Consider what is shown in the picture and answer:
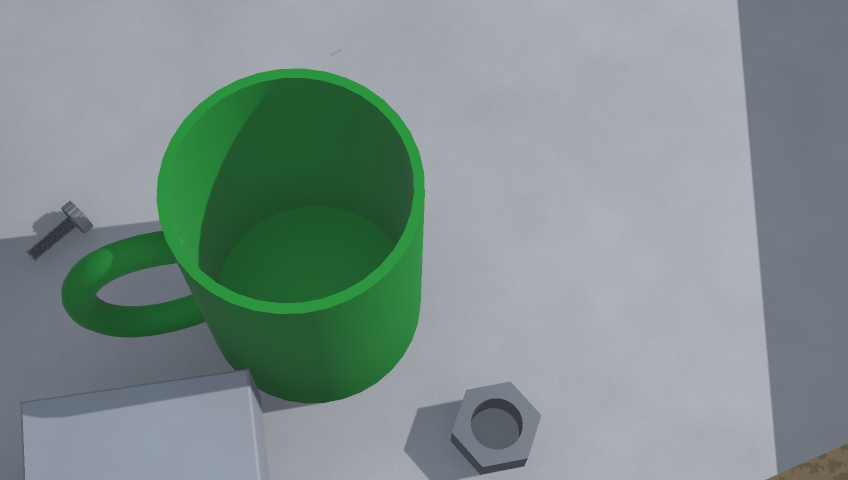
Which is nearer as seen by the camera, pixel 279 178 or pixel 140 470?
pixel 140 470

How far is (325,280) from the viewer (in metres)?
0.429

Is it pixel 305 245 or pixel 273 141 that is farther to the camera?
pixel 305 245

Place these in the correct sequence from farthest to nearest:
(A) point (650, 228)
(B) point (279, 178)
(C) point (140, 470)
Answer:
(A) point (650, 228), (B) point (279, 178), (C) point (140, 470)

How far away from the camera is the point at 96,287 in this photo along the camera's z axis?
351mm

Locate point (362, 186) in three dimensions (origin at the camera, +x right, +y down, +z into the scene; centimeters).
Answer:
(-2.0, -1.8, 41.2)

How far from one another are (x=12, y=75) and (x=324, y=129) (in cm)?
14.8

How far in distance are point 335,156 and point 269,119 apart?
0.105 ft

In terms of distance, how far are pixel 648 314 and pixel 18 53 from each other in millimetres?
249

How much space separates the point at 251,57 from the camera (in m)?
0.465

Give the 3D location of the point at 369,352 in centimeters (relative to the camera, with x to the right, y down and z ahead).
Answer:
(-1.7, 3.5, 38.3)

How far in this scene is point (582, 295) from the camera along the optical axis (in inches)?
17.04

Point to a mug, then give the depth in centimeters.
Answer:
(281, 232), 43.5 centimeters

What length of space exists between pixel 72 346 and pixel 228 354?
0.203 feet

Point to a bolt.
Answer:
(62, 229)

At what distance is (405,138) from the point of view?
1.134 feet

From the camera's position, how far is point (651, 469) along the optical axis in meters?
0.411

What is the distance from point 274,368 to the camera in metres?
0.380

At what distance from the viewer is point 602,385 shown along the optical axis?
421 mm
